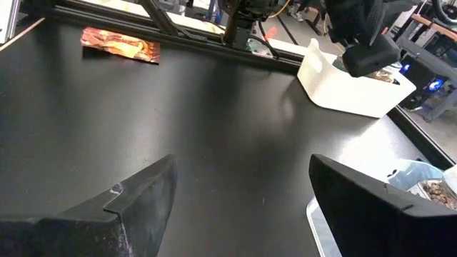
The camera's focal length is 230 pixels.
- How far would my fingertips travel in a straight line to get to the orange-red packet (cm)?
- 38.0 cm
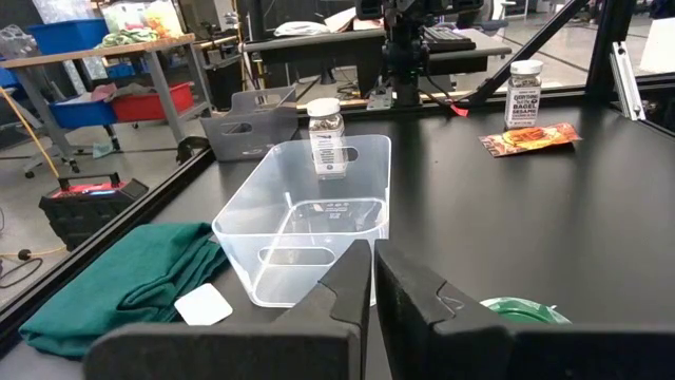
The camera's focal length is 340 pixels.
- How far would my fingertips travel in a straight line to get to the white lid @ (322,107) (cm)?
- 38.0 cm
